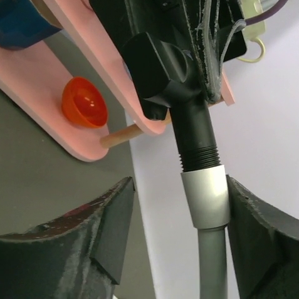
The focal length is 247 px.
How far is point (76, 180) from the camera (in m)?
0.520
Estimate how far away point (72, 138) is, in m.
0.511
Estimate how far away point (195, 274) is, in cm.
64.6
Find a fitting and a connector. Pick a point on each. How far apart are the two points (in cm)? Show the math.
Fitting: pixel (205, 199), depth ≈ 11.4 cm
Connector: pixel (172, 79), depth ≈ 9.7 cm
Offset across the image ≈ 5.2 cm
Depth offset = 11.4 - 9.7 = 1.7 cm
Total distance = sqrt(offset across the image^2 + depth offset^2) = sqrt(5.2^2 + 1.7^2) = 5.5 cm
